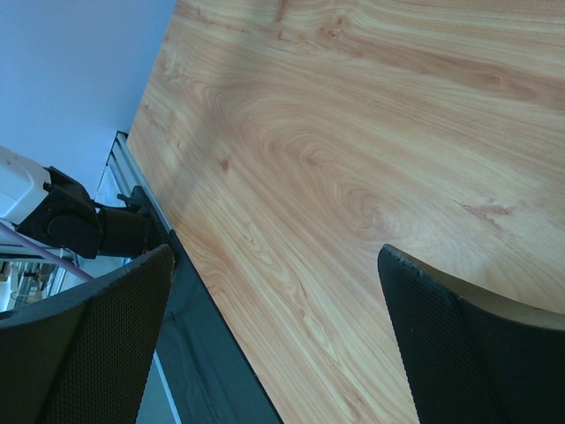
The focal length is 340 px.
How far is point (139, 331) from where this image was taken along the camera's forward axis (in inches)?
4.54

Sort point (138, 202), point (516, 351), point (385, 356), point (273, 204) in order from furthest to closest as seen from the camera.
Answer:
point (138, 202) > point (273, 204) > point (385, 356) > point (516, 351)

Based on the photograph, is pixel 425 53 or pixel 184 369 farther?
pixel 184 369

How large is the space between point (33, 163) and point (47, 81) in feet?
0.999

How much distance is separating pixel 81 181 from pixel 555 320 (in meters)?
0.782

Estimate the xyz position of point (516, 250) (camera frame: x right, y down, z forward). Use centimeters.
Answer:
(11.5, 1.9, 16.3)

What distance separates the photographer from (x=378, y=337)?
0.683 feet

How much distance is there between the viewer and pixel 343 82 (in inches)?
10.31

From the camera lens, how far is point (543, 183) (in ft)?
0.521

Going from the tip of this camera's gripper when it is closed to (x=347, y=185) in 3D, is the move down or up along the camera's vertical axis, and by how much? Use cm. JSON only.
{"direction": "up", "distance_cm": 3.8}

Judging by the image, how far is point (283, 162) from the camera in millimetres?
299

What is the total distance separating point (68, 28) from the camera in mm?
559

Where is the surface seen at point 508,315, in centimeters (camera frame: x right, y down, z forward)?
(5.1, 2.3, 7.5)

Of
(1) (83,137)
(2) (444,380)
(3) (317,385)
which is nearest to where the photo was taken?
(2) (444,380)

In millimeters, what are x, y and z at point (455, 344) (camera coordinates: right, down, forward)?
(46, 35, 88)

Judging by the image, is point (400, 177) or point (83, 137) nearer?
point (400, 177)

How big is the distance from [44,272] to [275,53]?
1.164 metres

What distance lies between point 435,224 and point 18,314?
18.9cm

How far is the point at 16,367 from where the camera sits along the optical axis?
0.061 meters

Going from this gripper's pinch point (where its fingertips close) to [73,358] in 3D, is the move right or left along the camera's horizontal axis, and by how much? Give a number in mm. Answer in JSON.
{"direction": "left", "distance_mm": 46}

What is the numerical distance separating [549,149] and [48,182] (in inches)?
16.80

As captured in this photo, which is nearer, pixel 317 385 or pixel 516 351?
pixel 516 351

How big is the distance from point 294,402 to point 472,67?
0.816 ft

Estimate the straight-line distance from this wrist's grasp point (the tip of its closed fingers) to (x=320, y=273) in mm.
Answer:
108

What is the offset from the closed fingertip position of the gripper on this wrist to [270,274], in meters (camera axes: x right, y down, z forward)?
(-0.006, 0.033, 0.140)

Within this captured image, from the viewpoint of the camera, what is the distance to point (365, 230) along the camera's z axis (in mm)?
227

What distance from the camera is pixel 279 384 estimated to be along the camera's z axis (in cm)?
26.2
